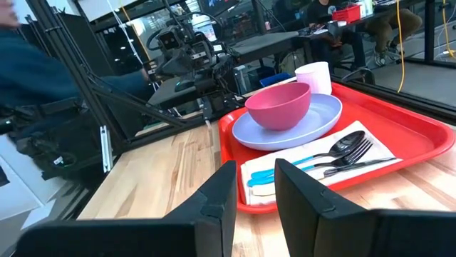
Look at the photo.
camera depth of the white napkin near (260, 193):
36 centimeters
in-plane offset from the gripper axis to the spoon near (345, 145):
Right: 18 centimeters / down: 10 centimeters
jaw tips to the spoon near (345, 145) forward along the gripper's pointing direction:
26 centimeters
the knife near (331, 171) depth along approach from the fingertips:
21 centimeters
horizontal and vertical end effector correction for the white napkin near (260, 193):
Right: 3 centimeters / down: 16 centimeters
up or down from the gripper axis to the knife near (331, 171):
Down
